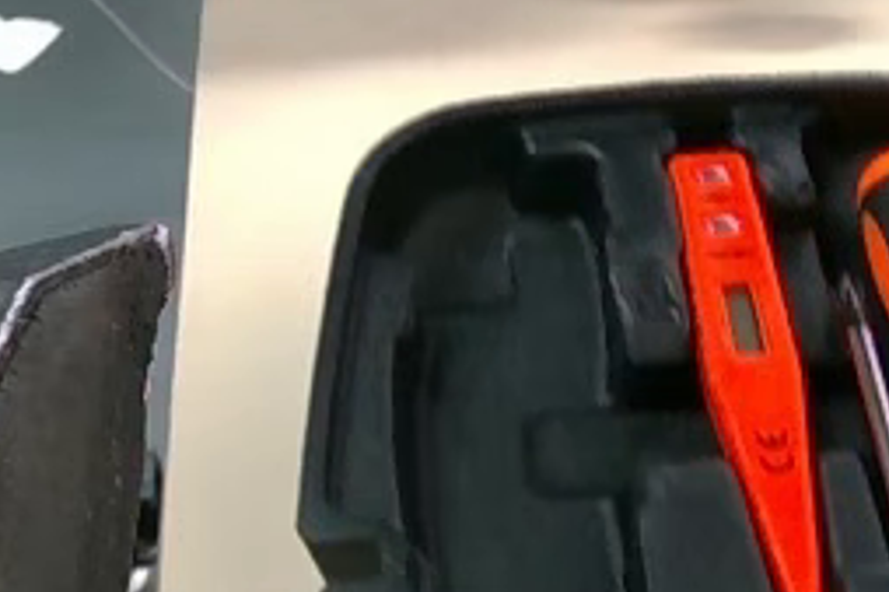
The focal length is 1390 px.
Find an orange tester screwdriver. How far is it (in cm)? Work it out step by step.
Position in the image: (743, 380)
Opposite edges: (703, 394), (806, 374)
Apparent size = sqrt((806 - 703)**2 + (394 - 374)**2) = 105 px
Real size ~ 1.9 cm
Distance from the camera = focal length * real size / apparent size = 1390 * 1.9 / 105 = 25.2 cm
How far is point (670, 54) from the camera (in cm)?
36.1
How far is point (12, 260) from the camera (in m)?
0.082
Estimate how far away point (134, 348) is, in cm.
9.5
